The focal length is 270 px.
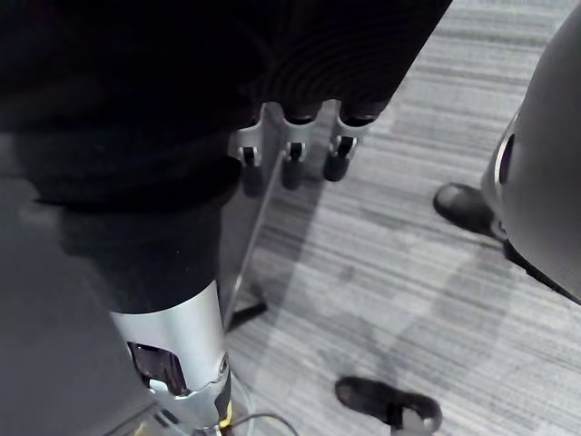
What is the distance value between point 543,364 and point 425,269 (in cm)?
22.8

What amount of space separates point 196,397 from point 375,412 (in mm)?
574

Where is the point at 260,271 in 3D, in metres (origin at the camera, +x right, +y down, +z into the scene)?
(-0.054, 0.098, 0.624)

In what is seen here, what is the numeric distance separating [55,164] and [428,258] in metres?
0.54

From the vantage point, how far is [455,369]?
0.48 meters

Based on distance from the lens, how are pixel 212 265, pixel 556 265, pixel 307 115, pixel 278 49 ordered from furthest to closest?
pixel 556 265 → pixel 307 115 → pixel 212 265 → pixel 278 49

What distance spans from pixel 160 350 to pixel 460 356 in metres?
0.56

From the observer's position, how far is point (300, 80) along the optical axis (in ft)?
0.21

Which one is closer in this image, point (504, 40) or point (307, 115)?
point (307, 115)

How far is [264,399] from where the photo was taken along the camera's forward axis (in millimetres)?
617

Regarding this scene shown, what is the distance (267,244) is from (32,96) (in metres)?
0.58

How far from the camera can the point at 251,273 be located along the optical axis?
2.078 ft

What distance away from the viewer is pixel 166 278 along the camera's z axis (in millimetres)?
61

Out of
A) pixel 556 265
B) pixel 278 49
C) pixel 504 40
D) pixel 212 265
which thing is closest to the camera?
pixel 278 49

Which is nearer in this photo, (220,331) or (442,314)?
(220,331)

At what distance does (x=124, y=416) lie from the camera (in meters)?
0.28

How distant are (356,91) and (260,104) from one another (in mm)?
28

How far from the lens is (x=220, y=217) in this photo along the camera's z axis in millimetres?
68

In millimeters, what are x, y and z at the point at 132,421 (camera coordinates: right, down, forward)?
(-162, 207, 289)

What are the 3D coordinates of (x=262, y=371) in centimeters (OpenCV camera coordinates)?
(-4.8, 32.5, 62.0)

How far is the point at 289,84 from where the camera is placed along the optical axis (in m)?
0.06

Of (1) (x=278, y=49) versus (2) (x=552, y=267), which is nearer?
(1) (x=278, y=49)

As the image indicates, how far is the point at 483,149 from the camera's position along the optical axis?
1.506 feet
